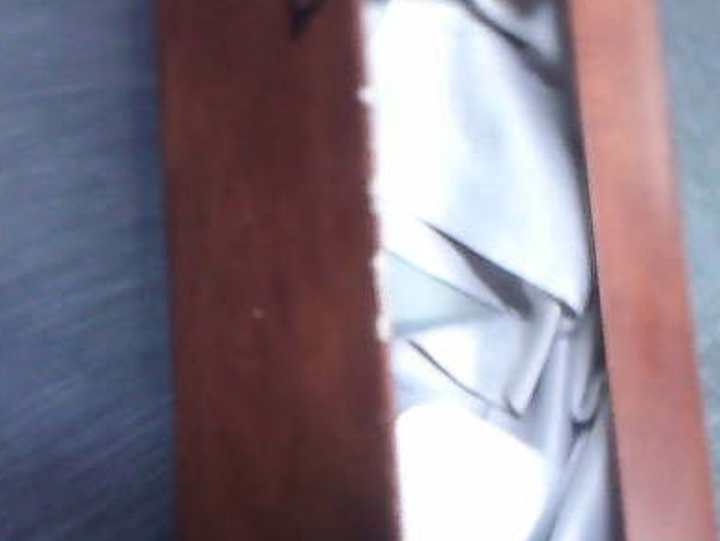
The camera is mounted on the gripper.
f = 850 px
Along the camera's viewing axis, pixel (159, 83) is 0.150 meters out.
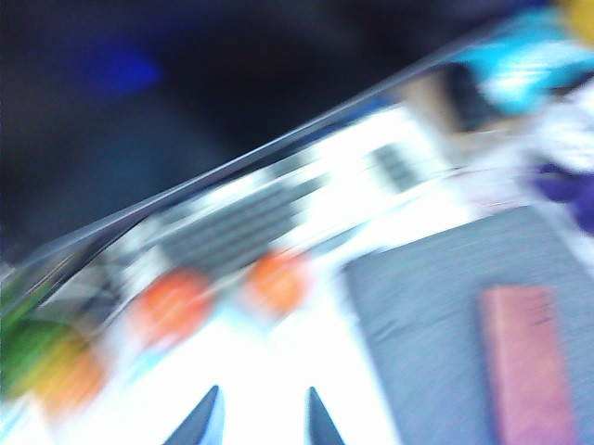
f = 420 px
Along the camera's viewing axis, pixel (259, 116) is 0.409 meters out.
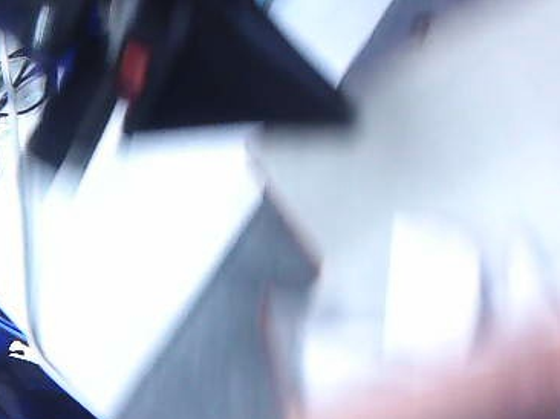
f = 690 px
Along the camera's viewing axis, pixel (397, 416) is 0.233 meters out.
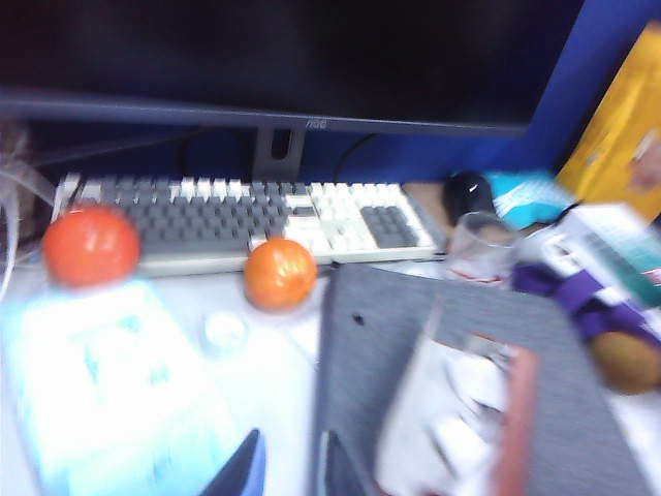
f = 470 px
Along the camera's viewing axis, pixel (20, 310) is 0.385 meters out.
